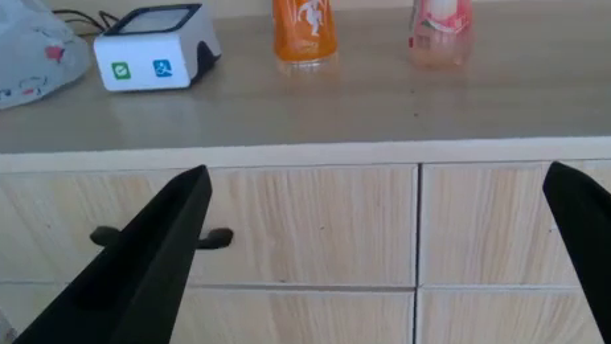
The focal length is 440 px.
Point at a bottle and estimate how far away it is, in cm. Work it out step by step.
Pixel: (443, 32)
Edge pixels: (413, 12), (471, 12)
Size in pixels = 471 - 413 = 58 px
Physical size: about 5.5 cm
Depth = focal length * physical size / size in pixels = 440 * 5.5 / 58 = 41.7 cm
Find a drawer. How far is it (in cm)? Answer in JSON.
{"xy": [492, 244], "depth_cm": 36.2}
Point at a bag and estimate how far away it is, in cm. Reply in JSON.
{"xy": [8, 52], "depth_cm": 44.5}
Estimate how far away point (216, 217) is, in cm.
36.9
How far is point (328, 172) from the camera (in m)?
0.333
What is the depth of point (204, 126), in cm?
34.6
